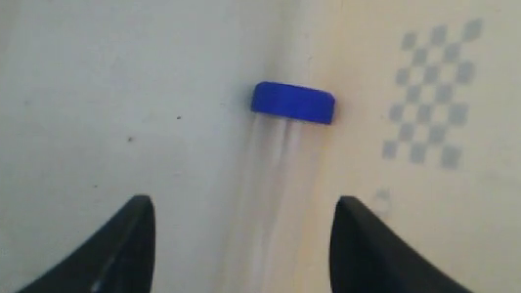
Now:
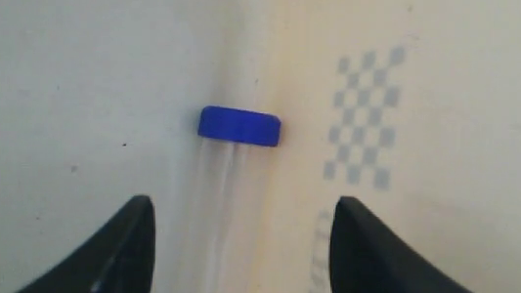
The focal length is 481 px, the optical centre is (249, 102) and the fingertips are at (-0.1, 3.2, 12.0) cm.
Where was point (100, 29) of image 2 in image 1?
[157, 0]
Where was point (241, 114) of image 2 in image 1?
[296, 90]
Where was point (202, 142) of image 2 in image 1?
[255, 118]
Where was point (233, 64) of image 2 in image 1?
[287, 40]
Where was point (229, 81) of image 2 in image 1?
[283, 56]
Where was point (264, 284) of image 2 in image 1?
[314, 261]
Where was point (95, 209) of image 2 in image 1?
[149, 181]
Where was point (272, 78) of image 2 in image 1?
[327, 54]
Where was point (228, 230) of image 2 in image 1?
[278, 207]
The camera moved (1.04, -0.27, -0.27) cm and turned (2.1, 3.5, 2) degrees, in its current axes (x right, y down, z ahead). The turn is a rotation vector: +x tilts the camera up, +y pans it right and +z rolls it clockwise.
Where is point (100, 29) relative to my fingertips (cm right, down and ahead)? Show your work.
Same point in image 1: (157, 0)
Lens distortion: small
Without the rotation = (157, 0) rotated by (-2.1, -3.5, -2) degrees = (124, 21)
Shift in x = 124 − 100 = 24 px
Pixels from centre = 124 − 249 = -125 px
Depth = (focal length × move right − pixels from centre × move ahead) / shift = (481 × 1.04 − (-125) × (-0.27)) / 24 = (500.24 − 33.75) / 24 = 466.49 / 24 = 19.4 cm
Right of the camera = (x − centre x) × depth / focal length = (100 − 249) × 19.4 / 481 = -6.0 cm
Down from the camera = (y − centre y) × depth / focal length = (29 − 102) × 19.4 / 481 = -2.9 cm
Offset = (right, down, depth) − fingertips = (-6.0, -2.9, 19.4) − (-0.1, 3.2, 12.0) = (-5.9, -6.1, 7.4) cm
Between the fingers? no
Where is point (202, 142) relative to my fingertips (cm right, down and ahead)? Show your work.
Same point in image 1: (255, 118)
Lens distortion: small
Without the rotation = (255, 118) rotated by (-2.1, -3.5, -2) degrees = (226, 136)
Shift in x = 226 − 202 = 24 px
Pixels from centre = 226 − 249 = -23 px
Depth = (focal length × move right − pixels from centre × move ahead) / shift = (481 × 1.04 − (-23) × (-0.27)) / 24 = (500.24 − 6.21) / 24 = 494.03 / 24 = 20.6 cm
Right of the camera = (x − centre x) × depth / focal length = (202 − 249) × 20.6 / 481 = -2.0 cm
Down from the camera = (y − centre y) × depth / focal length = (142 − 102) × 20.6 / 481 = 1.7 cm
Offset = (right, down, depth) − fingertips = (-2.0, 1.7, 20.6) − (-0.1, 3.2, 12.0) = (-1.9, -1.5, 8.6) cm
Between the fingers? no
